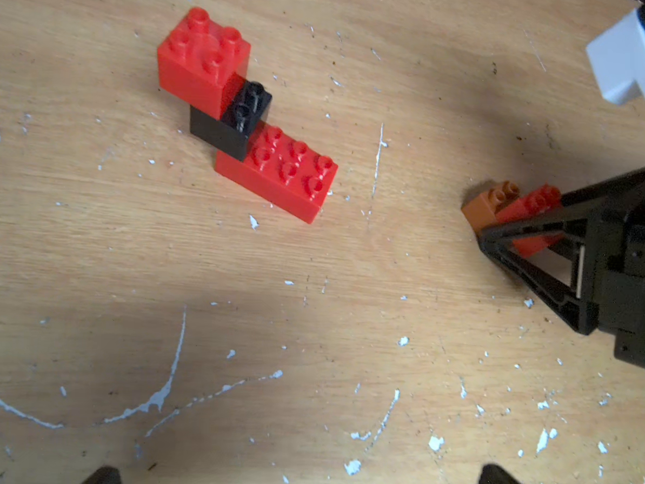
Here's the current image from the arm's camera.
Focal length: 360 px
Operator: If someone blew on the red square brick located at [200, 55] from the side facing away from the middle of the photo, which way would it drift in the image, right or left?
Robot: Right.
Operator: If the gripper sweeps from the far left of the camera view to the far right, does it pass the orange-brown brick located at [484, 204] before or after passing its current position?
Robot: After.
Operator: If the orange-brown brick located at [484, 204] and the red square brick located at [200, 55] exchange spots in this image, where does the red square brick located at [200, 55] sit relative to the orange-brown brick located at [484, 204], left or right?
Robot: Right.
